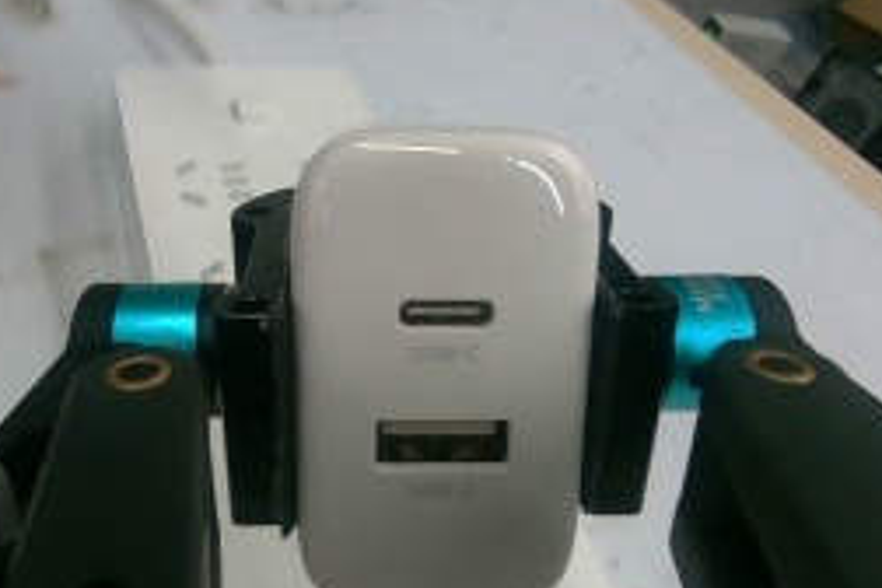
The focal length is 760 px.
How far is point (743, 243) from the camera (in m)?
0.32
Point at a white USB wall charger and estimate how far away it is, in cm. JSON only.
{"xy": [442, 215], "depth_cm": 7.8}
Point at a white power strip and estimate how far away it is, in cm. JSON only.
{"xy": [225, 127], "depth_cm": 24.9}
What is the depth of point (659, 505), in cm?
22.6
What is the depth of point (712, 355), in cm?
7.5
